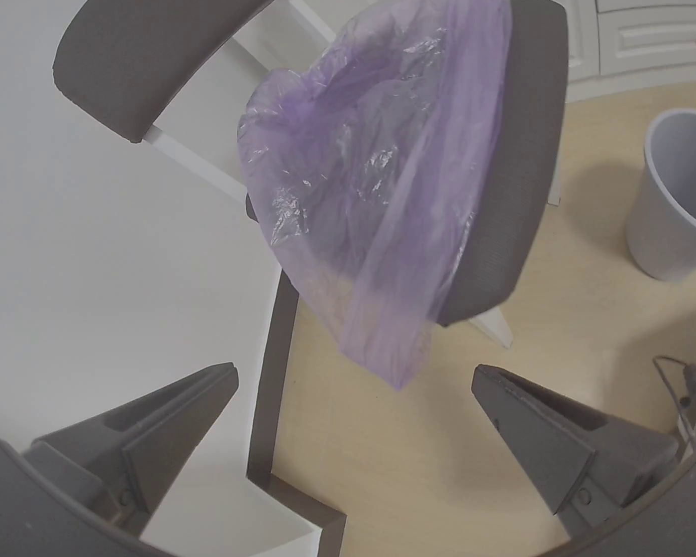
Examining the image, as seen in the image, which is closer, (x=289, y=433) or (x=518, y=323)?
(x=518, y=323)

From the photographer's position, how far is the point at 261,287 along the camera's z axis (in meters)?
0.756

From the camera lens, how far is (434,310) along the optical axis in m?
0.136

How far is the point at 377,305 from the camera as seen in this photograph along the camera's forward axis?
13.7 centimetres

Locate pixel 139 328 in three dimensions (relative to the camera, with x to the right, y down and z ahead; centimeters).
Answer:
(-45.5, 12.2, 48.1)

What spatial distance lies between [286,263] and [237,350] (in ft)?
1.988

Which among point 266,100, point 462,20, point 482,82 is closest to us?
point 482,82

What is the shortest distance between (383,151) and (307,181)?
2.44 inches

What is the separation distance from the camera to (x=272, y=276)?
791 millimetres

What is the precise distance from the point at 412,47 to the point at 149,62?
1.064 ft

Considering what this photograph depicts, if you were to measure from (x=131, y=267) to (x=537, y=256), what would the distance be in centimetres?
87.9

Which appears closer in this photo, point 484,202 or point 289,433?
point 484,202

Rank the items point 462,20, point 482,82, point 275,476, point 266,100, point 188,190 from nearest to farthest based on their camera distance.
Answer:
point 482,82
point 462,20
point 266,100
point 188,190
point 275,476

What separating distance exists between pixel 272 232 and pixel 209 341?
0.563 meters

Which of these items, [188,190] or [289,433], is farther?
[289,433]

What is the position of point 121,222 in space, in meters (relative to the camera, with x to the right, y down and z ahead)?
(-0.505, -0.107, 0.458)

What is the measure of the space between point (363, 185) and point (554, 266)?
0.502 m

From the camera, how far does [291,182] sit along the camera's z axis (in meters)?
0.186

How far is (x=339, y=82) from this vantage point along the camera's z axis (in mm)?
259

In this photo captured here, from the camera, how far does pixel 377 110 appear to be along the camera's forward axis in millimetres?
185

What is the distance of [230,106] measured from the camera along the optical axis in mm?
657

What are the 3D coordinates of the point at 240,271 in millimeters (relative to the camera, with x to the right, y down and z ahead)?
(-302, -14, 706)

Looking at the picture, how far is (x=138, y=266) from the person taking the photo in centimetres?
48.9
